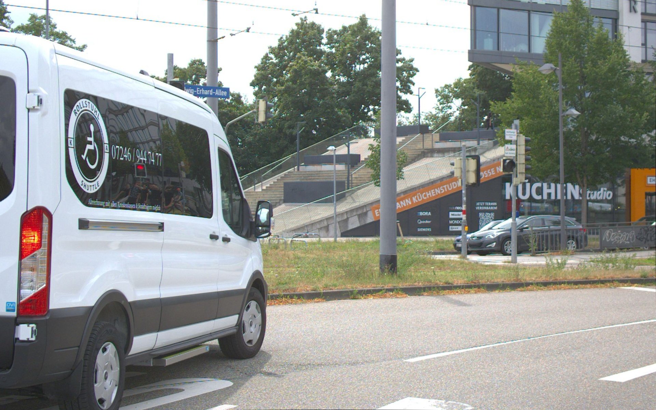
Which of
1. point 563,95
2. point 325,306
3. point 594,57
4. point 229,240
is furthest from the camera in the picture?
point 594,57

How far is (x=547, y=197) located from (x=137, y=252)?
61371 millimetres

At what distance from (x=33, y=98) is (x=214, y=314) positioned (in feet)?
11.5

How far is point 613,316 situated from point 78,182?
1114 centimetres

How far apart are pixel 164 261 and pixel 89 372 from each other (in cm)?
150

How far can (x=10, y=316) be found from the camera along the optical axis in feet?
21.2

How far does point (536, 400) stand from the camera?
958cm

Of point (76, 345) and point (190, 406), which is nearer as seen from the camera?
point (76, 345)

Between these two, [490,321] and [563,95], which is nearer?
[490,321]

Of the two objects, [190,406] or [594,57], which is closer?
[190,406]

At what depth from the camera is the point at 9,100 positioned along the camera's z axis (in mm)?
6542

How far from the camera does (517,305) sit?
58.1 ft

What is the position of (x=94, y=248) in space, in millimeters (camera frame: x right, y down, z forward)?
(-1449, 296, 7335)

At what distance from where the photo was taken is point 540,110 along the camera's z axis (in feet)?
166

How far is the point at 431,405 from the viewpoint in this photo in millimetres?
9215

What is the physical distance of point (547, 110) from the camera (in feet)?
167

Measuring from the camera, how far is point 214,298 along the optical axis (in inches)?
388

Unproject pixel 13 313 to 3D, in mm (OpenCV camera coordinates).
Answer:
(-1744, 624, 6546)

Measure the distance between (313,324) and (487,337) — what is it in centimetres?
223

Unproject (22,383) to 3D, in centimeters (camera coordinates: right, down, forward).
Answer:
(-169, 101, 654)

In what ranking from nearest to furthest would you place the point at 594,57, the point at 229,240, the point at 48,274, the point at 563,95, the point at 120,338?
the point at 48,274
the point at 120,338
the point at 229,240
the point at 563,95
the point at 594,57

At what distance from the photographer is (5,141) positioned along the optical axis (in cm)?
648

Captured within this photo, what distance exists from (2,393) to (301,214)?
58.7 meters
